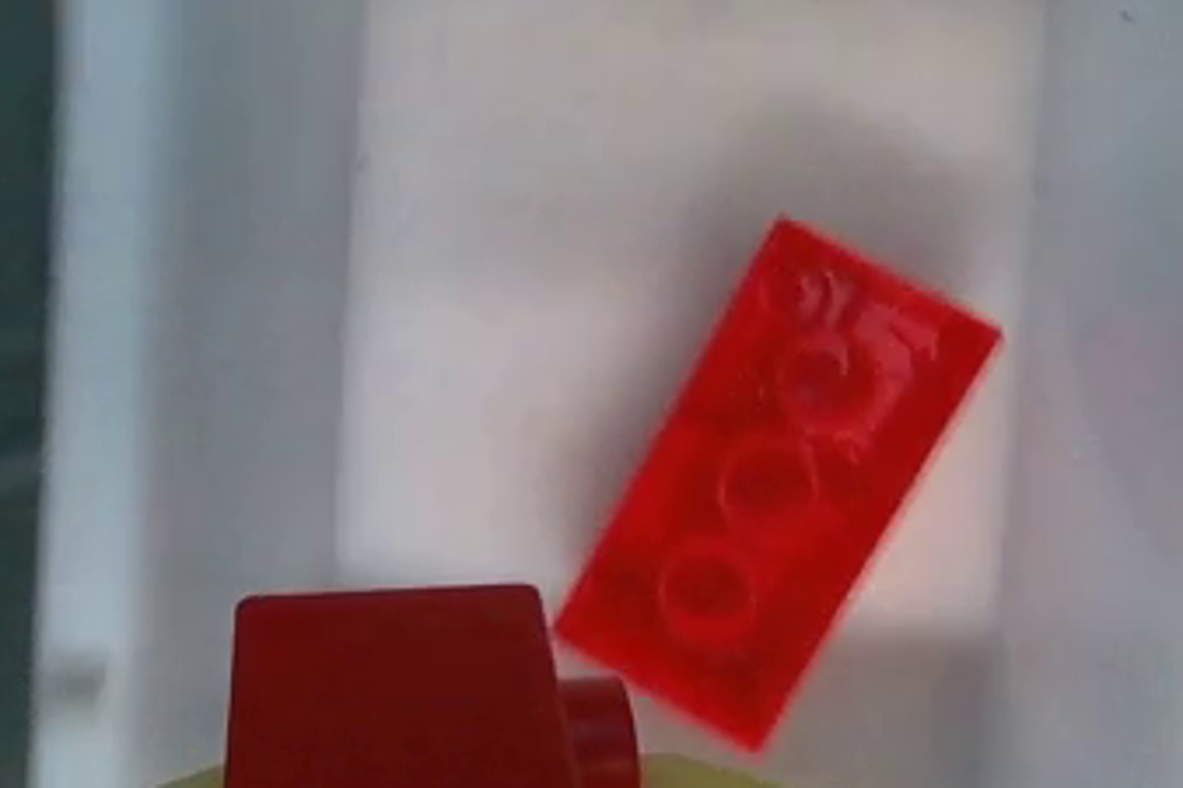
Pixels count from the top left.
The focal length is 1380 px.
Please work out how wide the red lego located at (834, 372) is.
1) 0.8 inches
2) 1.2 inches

2) 1.2 inches

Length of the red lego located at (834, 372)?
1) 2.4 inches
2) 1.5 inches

1) 2.4 inches

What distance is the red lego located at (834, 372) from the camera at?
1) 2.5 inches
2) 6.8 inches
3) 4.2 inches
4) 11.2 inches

2) 6.8 inches

